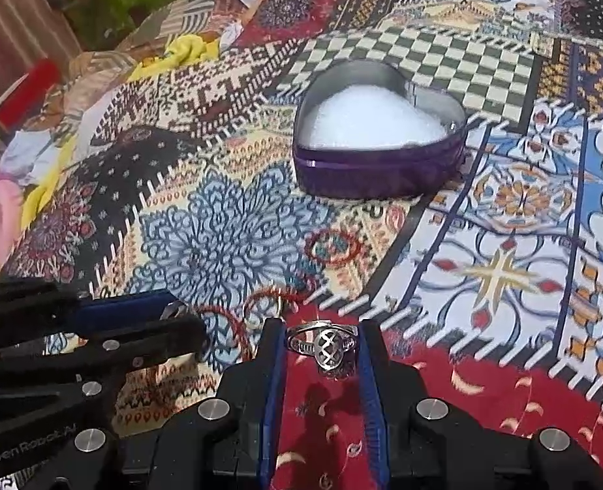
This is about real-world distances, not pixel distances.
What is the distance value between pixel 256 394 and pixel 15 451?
3.03 inches

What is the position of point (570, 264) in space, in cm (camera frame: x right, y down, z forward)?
(11.8, 0.9, 14.9)

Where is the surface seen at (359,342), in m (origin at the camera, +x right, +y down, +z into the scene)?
(0.017, 0.029, 0.116)

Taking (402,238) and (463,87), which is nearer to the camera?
(402,238)

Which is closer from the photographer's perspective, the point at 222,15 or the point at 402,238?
the point at 402,238

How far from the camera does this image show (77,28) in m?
1.442

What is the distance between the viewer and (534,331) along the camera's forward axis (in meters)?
0.133

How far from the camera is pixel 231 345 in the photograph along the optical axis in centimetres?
18.0

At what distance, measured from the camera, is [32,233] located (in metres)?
0.289

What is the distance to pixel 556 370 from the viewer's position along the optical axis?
0.392ft

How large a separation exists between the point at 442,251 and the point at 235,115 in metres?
0.221

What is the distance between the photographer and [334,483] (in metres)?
0.119

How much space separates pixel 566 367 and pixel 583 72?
262 millimetres

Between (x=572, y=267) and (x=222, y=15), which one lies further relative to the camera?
(x=222, y=15)

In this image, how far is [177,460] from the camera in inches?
2.52

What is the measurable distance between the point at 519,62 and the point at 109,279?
34.3 cm

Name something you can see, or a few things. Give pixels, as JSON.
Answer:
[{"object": "ring", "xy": [326, 344]}]

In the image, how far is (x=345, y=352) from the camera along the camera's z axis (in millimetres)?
124
